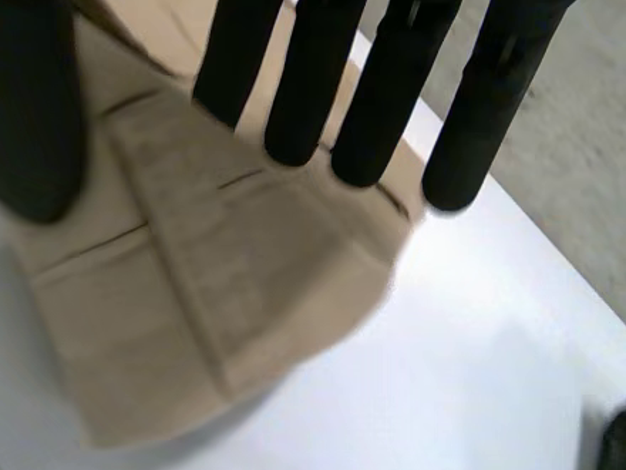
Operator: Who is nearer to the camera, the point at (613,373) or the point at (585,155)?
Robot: The point at (613,373).
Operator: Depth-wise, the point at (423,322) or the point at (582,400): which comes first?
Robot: The point at (423,322).
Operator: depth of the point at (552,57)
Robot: 542 mm.
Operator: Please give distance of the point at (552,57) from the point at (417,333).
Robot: 350 mm.
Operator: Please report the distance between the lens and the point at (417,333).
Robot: 325 mm.
